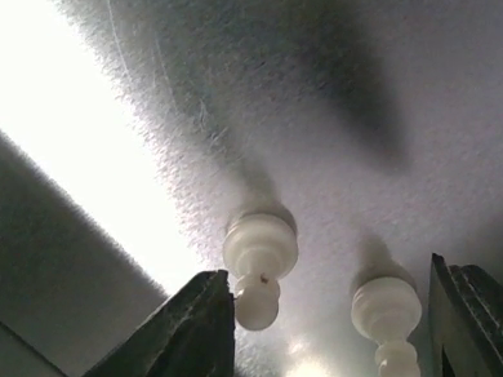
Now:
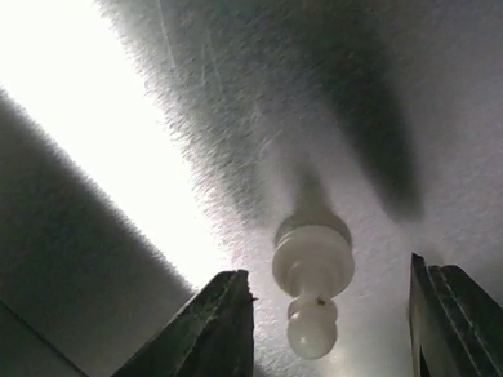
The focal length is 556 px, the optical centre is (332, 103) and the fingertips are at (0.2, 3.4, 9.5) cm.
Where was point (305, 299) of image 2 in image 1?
[249, 278]
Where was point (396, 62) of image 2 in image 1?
[331, 62]
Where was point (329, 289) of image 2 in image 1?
[274, 271]
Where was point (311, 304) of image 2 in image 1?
[255, 281]
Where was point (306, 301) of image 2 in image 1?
[250, 279]
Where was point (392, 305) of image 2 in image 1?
[335, 284]
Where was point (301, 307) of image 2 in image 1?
[245, 285]
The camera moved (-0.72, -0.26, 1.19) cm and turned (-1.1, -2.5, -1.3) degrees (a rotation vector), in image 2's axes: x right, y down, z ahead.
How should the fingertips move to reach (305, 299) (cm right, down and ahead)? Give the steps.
In image 1: (249, 278)
Lens distortion: small
With the camera's turn undone = (249, 278) rotated by (1.1, 2.5, 1.3) degrees = (270, 264)
Parallax in x = 270 − 305 = -35 px
Pixels from centre = 270 − 332 = -62 px
Depth = (focal length × move right − pixels from centre × move ahead) ÷ parallax = (556 × (-0.72) − (-62) × 1.19) ÷ (-35) = (-400.32 − (-73.78)) ÷ (-35) = -326.54 ÷ (-35) = 9.3 cm
Right of the camera = (x − centre x) × depth ÷ focal length = (305 − 332) × 9.3 ÷ 556 = -0.5 cm
Down from the camera = (y − centre y) × depth ÷ focal length = (299 − 103) × 9.3 ÷ 556 = 3.3 cm
From the fingertips = (right, down, depth) − fingertips = (-0.5, 3.3, 9.3) − (0.2, 3.4, 9.5) = (-0.7, -0.1, -0.2) cm
Between the fingers? yes
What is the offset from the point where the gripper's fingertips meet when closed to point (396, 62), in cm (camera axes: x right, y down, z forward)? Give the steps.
In image 1: (331, 62)
Lens distortion: small
With the camera's turn undone = (331, 62) rotated by (1.1, 2.5, 1.3) degrees = (356, 51)
Parallax in x = 356 − 396 = -40 px
Pixels from centre = 356 − 332 = 24 px
Depth = (focal length × move right − pixels from centre × move ahead) ÷ parallax = (556 × (-0.72) − 24 × 1.19) ÷ (-40) = (-400.32 − 28.56) ÷ (-40) = -428.88 ÷ (-40) = 10.7 cm
Right of the camera = (x − centre x) × depth ÷ focal length = (396 − 332) × 10.7 ÷ 556 = 1.2 cm
Down from the camera = (y − centre y) × depth ÷ focal length = (62 − 103) × 10.7 ÷ 556 = -0.8 cm
From the fingertips = (right, down, depth) − fingertips = (1.2, -0.8, 10.7) − (0.2, 3.4, 9.5) = (1.0, -4.2, 1.2) cm
Between the fingers? no
